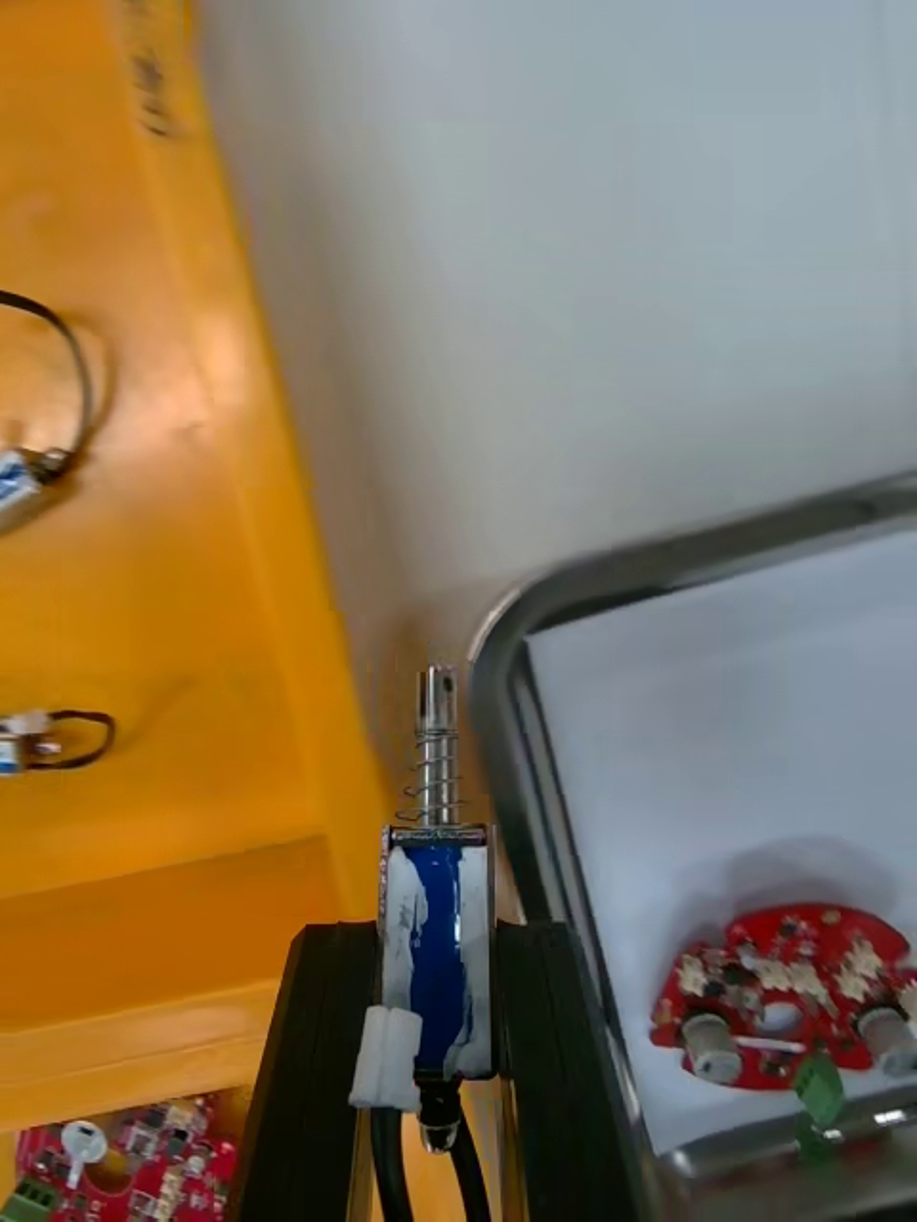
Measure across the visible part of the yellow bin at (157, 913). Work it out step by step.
Real size ≈ 24.8 cm
Edge pixels: (191, 67), (191, 1091)
Size in pixels = 1091 − 67 = 1024 px
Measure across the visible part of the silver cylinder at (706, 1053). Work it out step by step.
Real size ≈ 1.6 cm
Edge pixels: (691, 1060), (733, 1042)
Size in pixels = √((733 − 691)² + (1060 − 1042)²) = 46 px
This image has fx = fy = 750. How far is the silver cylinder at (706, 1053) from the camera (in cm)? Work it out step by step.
Depth = focal length × real size / size in pixels = 750 × 1.6 / 46 = 26.1 cm
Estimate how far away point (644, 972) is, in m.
0.268
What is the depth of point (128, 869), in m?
0.260
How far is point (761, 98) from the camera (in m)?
0.218
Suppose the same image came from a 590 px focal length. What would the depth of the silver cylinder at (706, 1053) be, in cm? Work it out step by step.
Depth = focal length × real size / size in pixels = 590 × 1.6 / 46 = 20.5 cm
